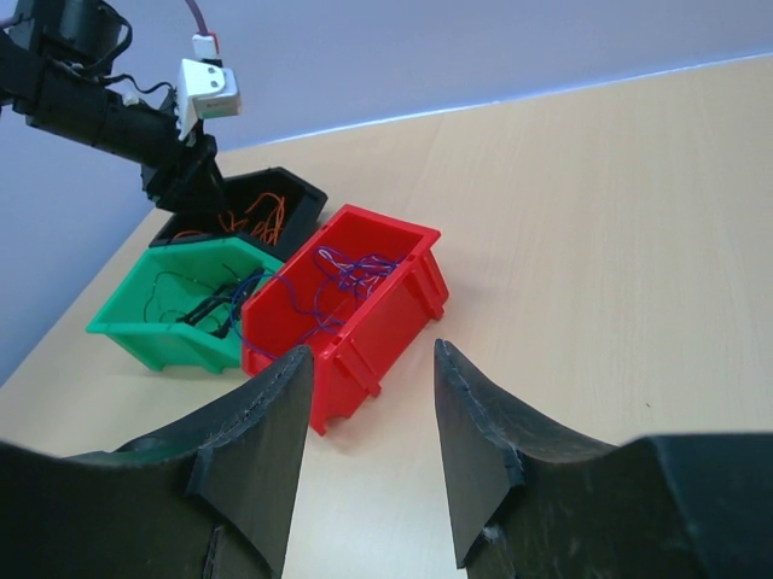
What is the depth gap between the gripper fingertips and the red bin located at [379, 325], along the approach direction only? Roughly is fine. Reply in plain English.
Approx. 144 millimetres.
